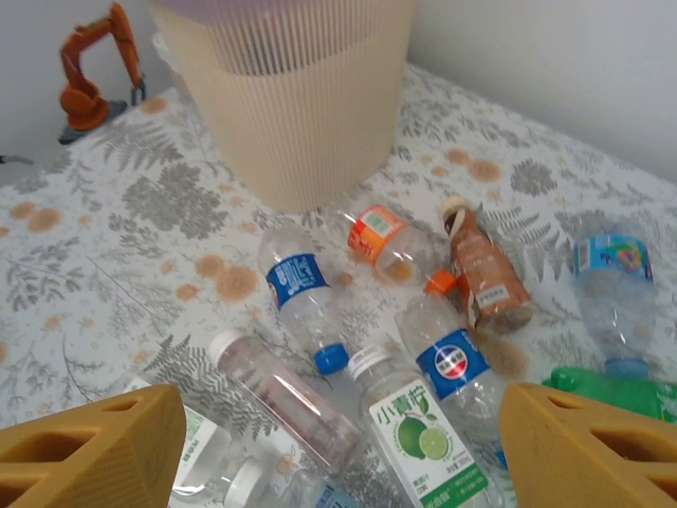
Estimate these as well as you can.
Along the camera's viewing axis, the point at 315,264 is 16.4 inches out.
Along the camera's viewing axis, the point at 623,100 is 21.0 inches out.
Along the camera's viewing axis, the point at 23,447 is 2.7 inches out.
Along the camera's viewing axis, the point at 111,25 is 24.8 inches out.
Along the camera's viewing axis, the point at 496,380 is 13.4 inches out.
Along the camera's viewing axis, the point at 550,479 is 2.9 inches out.
